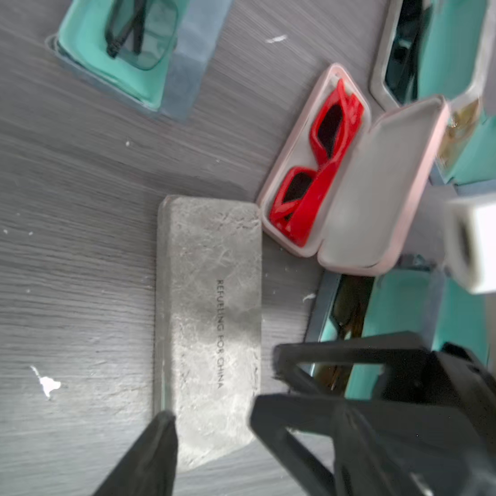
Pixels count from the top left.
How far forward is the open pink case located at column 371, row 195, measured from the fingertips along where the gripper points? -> 7.0 inches.
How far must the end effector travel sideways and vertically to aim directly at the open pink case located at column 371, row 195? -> Right: 3.9 inches, up: 0.9 inches.
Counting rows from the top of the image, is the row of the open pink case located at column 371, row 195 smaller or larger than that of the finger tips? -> Smaller.
